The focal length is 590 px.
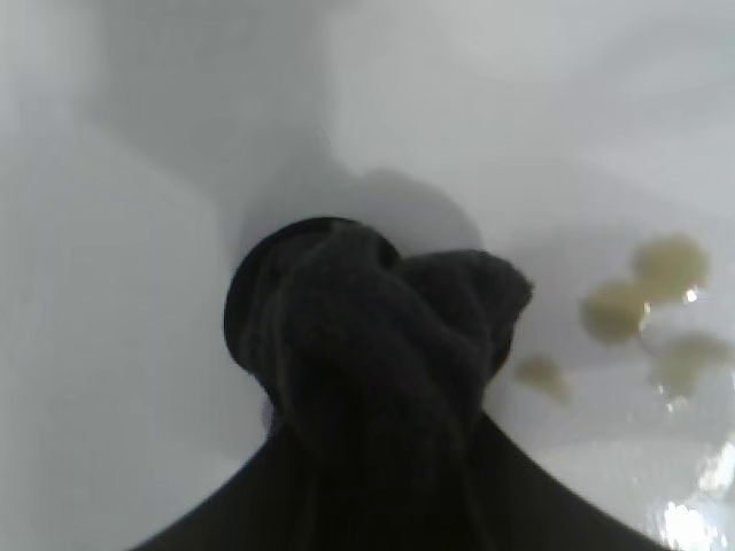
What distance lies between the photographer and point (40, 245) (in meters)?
0.155

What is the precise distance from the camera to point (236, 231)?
5.65 inches

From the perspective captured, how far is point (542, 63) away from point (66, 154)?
0.117 m

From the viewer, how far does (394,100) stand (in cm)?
13.3

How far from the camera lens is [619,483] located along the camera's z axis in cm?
13.0

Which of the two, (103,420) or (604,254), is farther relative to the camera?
(103,420)

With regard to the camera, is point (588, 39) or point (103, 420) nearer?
point (588, 39)

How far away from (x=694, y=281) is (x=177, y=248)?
0.118 meters

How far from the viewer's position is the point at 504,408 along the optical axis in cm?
13.3

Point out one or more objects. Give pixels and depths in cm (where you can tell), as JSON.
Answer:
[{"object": "rag", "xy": [379, 333]}, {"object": "stain", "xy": [643, 299], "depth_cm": 12.5}]

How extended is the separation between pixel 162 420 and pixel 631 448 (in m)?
0.112

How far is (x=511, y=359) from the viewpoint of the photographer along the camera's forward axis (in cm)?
13.2

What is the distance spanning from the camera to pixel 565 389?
0.130m

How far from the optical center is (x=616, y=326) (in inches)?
4.99

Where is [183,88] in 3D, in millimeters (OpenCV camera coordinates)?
(-45, -42, 143)

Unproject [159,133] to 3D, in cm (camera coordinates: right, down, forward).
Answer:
(-5.2, -3.2, 14.5)

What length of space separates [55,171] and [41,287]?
0.031 m
